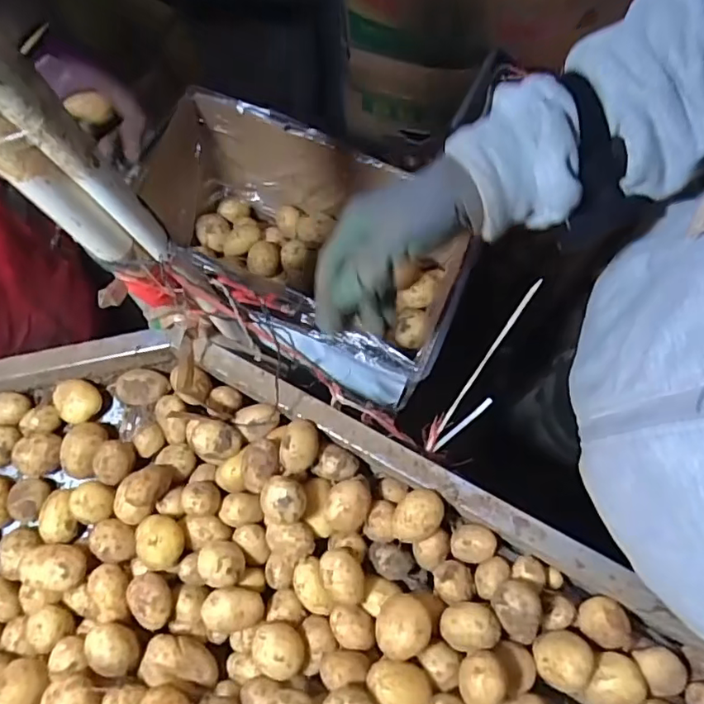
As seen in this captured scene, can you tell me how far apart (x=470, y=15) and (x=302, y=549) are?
728 millimetres

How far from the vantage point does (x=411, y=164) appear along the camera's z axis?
1.20m

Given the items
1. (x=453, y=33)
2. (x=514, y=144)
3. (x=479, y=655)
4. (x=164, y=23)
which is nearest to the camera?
(x=514, y=144)

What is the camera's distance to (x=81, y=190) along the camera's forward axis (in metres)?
0.37

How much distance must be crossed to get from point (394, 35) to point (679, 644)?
2.839ft

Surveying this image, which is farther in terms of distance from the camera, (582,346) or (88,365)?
(88,365)

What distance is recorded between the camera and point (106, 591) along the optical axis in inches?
20.39

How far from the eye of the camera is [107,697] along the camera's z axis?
47.5cm

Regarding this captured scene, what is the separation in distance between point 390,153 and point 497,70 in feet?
1.18

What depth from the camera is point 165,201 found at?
819 millimetres

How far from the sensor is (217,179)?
82.3 cm

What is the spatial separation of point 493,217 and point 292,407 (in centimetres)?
27.7

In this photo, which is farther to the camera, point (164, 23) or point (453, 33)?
point (164, 23)

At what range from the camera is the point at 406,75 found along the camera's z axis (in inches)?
39.22

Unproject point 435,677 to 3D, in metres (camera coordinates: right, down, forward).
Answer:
(0.072, 0.281, 0.487)

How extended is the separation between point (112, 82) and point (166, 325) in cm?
26.2

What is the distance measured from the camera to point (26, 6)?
1036mm

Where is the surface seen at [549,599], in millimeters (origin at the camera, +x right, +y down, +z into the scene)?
(183, 229, 521)

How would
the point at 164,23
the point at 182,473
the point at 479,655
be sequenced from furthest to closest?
the point at 164,23, the point at 182,473, the point at 479,655

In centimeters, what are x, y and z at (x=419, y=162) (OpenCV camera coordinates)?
(14.1, -39.8, 118.4)

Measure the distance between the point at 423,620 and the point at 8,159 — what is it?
45.4 cm

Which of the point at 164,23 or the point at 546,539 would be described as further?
the point at 164,23

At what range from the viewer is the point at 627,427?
0.36 metres
